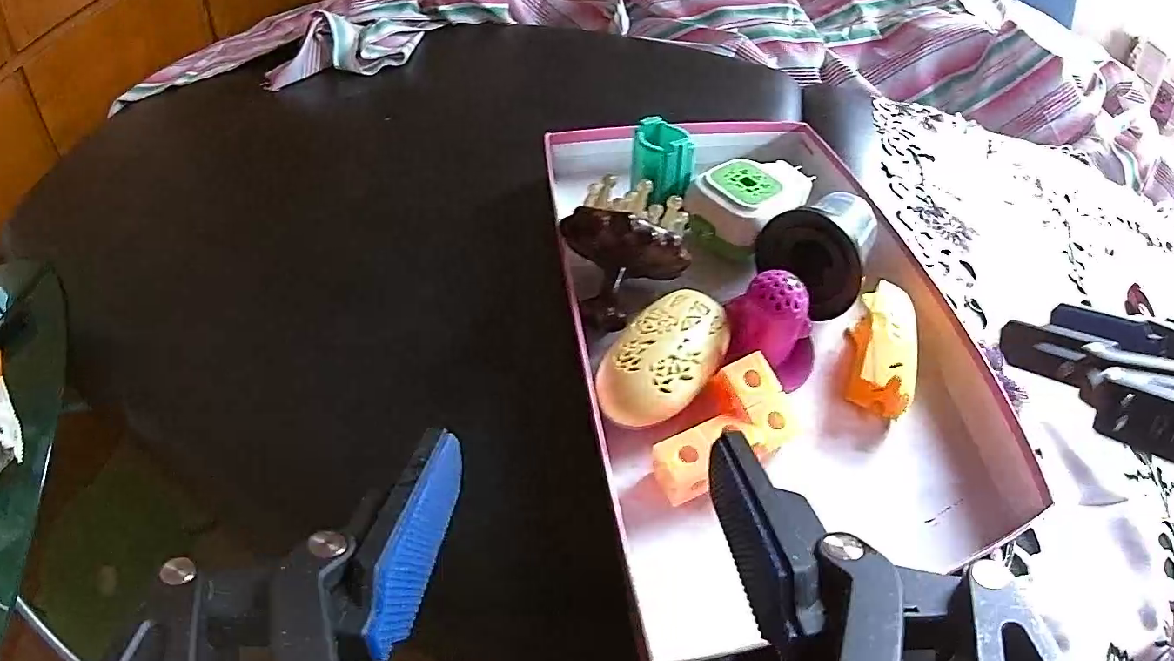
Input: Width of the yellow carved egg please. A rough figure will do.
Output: It's about 4 centimeters across.
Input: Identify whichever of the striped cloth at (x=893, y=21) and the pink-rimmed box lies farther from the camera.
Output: The more distant is the striped cloth.
